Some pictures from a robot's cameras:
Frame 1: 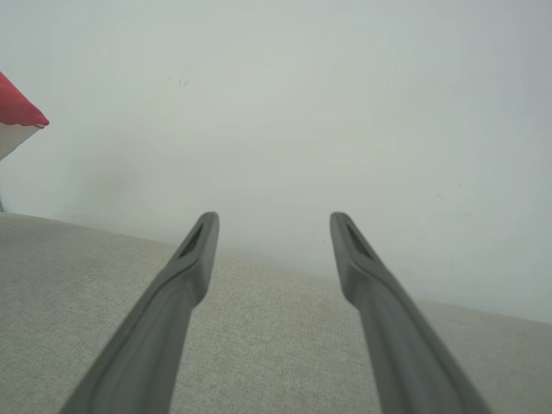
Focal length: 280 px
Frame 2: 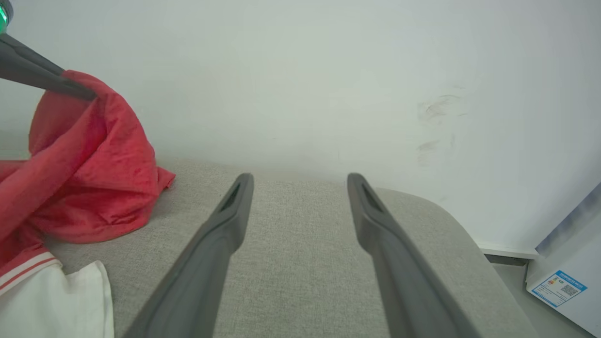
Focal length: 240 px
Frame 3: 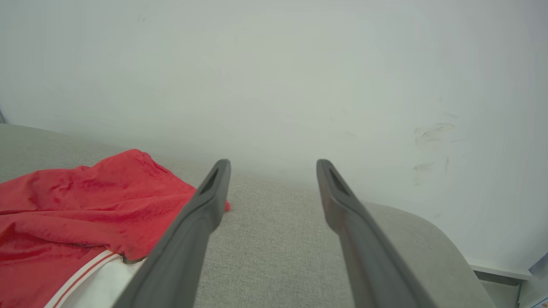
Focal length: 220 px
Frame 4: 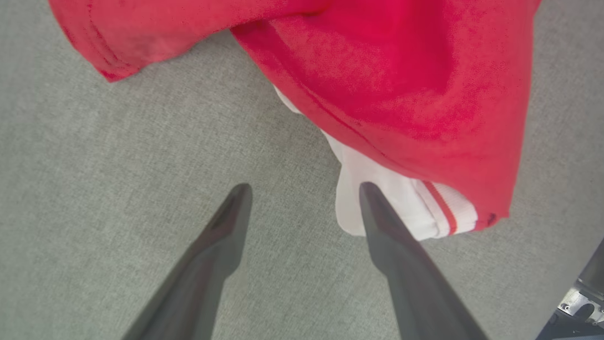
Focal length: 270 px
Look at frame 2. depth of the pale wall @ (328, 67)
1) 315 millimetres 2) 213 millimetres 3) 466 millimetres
3
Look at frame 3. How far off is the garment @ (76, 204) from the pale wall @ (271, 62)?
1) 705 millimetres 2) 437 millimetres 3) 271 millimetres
2
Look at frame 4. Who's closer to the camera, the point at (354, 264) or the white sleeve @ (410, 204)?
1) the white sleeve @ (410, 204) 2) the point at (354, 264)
1
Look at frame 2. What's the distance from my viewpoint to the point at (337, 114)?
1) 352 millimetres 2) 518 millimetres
2
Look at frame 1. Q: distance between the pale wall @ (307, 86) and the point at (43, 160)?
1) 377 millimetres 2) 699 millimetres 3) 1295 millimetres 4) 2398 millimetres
2
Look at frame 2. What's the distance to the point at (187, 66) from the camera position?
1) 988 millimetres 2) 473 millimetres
2
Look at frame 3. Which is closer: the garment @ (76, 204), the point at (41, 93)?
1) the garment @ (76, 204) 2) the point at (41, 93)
1
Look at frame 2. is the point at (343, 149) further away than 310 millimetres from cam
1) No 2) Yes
2
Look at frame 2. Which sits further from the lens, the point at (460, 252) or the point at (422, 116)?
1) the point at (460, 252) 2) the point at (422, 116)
2
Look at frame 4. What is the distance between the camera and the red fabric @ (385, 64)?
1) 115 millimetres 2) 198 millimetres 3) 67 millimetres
1
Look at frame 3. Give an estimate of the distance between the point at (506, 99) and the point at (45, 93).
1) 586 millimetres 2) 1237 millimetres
2
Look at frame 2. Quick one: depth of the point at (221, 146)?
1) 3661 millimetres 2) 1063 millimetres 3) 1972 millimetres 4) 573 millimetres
4
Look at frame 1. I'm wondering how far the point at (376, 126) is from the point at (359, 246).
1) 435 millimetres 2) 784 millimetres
1
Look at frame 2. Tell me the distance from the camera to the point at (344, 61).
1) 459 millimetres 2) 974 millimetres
1
